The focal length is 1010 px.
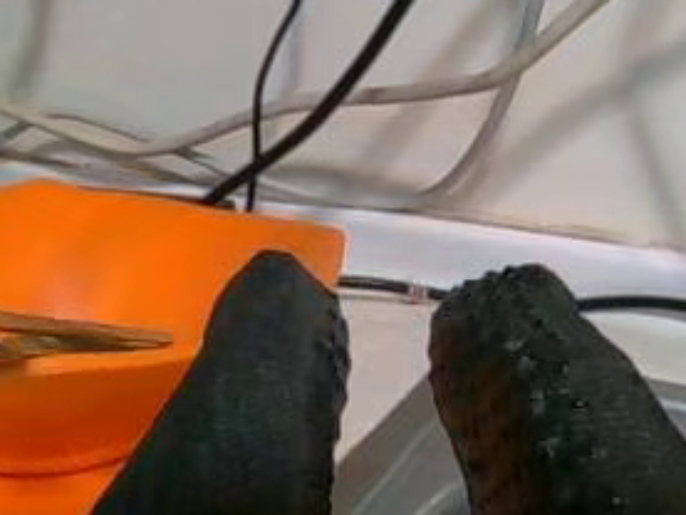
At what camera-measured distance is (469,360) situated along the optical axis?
0.307 feet

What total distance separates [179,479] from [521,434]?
2.7cm

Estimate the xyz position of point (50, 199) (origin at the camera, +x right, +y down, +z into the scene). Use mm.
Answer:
(-123, -25, 414)

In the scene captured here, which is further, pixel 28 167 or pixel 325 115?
pixel 28 167

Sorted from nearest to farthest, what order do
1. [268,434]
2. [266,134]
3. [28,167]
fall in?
[268,434] < [266,134] < [28,167]

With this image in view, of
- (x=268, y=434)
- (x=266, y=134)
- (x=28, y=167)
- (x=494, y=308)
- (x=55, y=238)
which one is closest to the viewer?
(x=268, y=434)

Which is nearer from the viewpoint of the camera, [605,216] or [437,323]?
[437,323]

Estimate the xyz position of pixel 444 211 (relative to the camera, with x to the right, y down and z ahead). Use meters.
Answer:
(0.051, -0.024, 0.500)

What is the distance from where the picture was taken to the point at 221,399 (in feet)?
0.24

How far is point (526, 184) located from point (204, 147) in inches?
6.70

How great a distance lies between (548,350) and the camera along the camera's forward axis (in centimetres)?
8.2

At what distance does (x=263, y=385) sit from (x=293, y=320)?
0.01 metres

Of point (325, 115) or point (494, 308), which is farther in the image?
point (325, 115)

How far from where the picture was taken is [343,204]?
52.2 cm

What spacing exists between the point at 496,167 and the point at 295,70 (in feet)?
0.38

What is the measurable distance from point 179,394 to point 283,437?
0.47 inches

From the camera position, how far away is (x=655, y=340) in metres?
0.44

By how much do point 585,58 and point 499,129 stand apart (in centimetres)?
5.3

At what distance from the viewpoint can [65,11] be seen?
571 mm

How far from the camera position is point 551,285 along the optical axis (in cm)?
9.6

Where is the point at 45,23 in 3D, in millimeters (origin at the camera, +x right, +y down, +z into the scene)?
(-176, -139, 580)

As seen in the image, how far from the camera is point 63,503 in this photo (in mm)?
289

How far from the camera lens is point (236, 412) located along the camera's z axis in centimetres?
7.1
